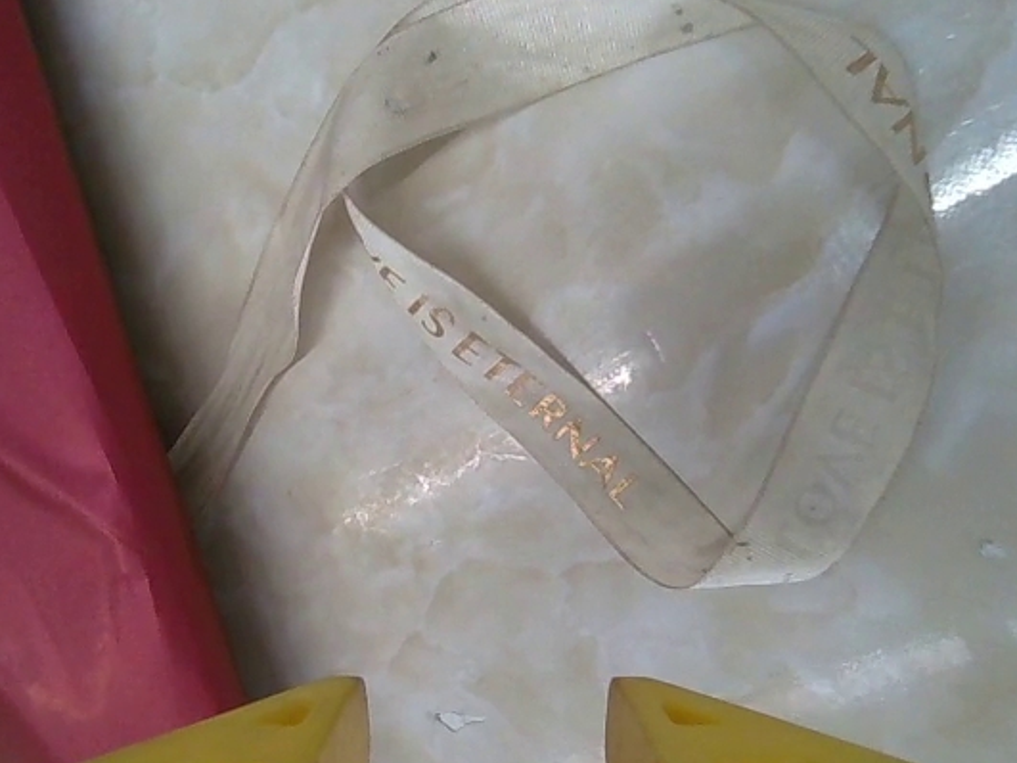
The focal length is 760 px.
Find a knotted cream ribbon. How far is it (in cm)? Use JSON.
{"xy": [518, 33], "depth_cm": 17.4}
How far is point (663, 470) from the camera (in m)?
0.191
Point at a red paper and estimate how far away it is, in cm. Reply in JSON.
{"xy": [46, 633], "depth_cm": 23.2}
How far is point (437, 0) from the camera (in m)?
0.177
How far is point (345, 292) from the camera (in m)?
0.210
